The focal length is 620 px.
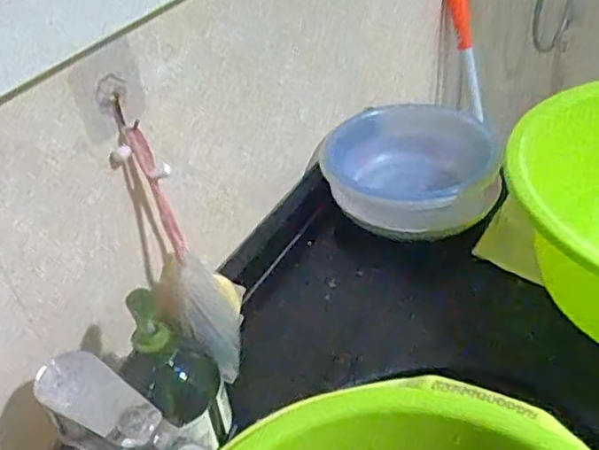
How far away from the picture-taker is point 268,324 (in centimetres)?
64.9

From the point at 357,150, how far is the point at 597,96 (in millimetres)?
288

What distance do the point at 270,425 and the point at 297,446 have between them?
29mm

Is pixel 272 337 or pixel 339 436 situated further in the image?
pixel 272 337

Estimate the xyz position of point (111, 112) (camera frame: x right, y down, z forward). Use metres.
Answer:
(-0.137, -0.081, 0.452)

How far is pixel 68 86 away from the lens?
1.356 ft

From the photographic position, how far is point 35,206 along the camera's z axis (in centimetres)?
42.1

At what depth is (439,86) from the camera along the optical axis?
45.62 inches

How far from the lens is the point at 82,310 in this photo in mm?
486

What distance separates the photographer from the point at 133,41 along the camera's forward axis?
1.476 feet

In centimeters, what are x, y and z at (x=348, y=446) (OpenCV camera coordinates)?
(4.2, 19.0, 53.4)

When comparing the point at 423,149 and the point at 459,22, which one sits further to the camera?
the point at 459,22

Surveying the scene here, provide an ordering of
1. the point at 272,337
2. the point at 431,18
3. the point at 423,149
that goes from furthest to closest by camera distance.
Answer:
the point at 431,18, the point at 423,149, the point at 272,337

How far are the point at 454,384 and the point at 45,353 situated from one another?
334 mm

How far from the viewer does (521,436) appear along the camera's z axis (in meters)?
0.494

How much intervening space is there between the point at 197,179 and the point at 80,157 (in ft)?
0.466

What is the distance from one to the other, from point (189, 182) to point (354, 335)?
0.766 feet

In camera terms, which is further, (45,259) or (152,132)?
(152,132)

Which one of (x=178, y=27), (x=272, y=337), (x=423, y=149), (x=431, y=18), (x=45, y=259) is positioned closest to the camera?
(x=45, y=259)

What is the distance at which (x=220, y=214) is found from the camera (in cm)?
61.7

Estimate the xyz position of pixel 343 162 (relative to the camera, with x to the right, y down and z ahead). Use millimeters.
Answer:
(55, -78, 776)

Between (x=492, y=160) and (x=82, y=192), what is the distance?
1.716ft

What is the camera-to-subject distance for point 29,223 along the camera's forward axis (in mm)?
418
